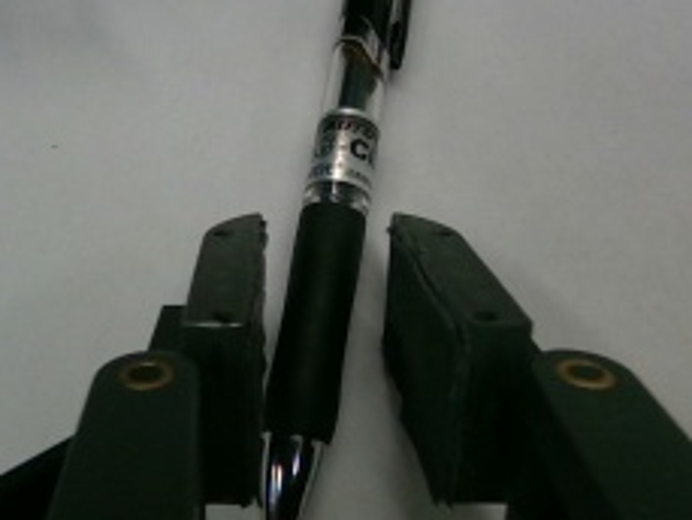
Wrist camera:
<question>What distance separates the point at (225, 198) from the camera?
a: 0.250 m
b: 0.124 m</question>
<answer>b</answer>
<question>Can you tell if the pen seen at (342, 152) is closer to the camera than the point at (524, 37)?
a: No
b: Yes</question>
<answer>b</answer>
<question>Quick one: the point at (379, 198) or the point at (55, 509), which is farther out from the camera?
a: the point at (379, 198)
b: the point at (55, 509)</question>
<answer>a</answer>
<question>Please give distance of the pen seen at (342, 152) from the point at (524, 37).
a: 0.052 m
b: 0.073 m</question>
<answer>a</answer>
<question>Which sits closer to the camera, the point at (406, 249) or the point at (19, 119), in this frame?
a: the point at (19, 119)
b: the point at (406, 249)</question>
<answer>b</answer>
<question>How far from the camera would you say the point at (460, 306) is?
a: 0.158 m
b: 0.074 m</question>
<answer>b</answer>
<question>Quick check: how far is the point at (406, 249) from the point at (19, 119)?
a: 0.053 m
b: 0.092 m</question>
<answer>b</answer>
